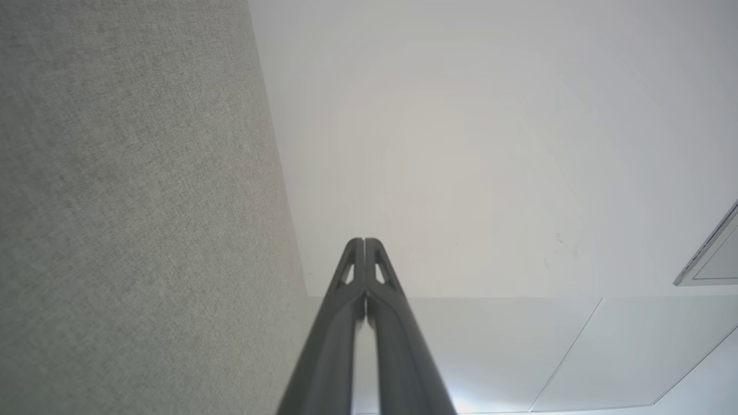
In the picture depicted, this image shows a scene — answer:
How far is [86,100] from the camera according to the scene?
13.1 cm

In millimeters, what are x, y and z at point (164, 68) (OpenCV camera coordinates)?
(-132, -86, 180)

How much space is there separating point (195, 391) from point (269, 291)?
15.0cm

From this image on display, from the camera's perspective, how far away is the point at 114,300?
0.146 m

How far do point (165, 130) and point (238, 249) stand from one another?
13.2 cm

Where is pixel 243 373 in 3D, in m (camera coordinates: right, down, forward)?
(-0.123, 0.175, 0.281)

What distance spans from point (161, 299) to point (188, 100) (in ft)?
0.457

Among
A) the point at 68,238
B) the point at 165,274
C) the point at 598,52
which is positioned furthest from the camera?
the point at 598,52

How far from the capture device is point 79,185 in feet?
0.422

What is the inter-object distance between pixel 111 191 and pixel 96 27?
83 millimetres

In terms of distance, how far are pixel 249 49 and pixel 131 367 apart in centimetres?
31.1

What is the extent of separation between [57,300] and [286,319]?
0.336m

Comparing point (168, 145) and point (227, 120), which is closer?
point (168, 145)

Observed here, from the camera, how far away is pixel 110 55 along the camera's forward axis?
0.467 feet

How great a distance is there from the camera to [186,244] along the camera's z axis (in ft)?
0.654

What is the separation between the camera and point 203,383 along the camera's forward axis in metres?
0.219

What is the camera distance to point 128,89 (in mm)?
154

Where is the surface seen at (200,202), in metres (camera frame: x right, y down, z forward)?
(-0.127, 0.001, 0.216)

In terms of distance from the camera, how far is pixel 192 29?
21.0 cm

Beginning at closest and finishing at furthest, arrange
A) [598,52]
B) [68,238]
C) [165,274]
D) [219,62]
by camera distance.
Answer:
1. [68,238]
2. [165,274]
3. [219,62]
4. [598,52]

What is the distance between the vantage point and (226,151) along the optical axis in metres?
0.255

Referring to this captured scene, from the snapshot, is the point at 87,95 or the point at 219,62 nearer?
the point at 87,95

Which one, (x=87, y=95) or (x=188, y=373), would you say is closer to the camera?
(x=87, y=95)
